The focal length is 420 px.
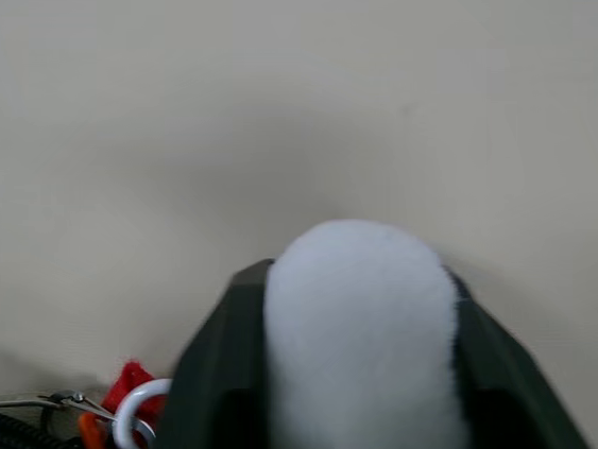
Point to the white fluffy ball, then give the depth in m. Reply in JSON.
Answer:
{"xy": [359, 343], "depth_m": 0.064}

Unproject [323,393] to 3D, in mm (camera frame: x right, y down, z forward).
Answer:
(4, 25, 62)

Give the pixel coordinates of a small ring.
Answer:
(136,432)

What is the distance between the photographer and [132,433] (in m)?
0.08

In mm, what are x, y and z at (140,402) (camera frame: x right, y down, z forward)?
(-33, 37, 86)

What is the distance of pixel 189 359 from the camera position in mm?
63

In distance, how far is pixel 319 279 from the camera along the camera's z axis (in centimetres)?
6.9

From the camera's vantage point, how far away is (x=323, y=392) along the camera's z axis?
62mm

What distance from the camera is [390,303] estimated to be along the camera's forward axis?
0.07 meters

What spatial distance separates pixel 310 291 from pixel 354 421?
0.02 m

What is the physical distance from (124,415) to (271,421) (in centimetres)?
3.8

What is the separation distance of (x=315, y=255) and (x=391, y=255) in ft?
0.04

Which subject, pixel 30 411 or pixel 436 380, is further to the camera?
pixel 30 411

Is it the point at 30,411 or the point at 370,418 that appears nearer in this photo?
the point at 370,418

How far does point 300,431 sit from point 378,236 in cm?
3.5

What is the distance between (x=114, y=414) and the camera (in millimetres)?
94

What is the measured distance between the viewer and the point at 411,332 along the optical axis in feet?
0.21

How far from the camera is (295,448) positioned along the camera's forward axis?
0.06m
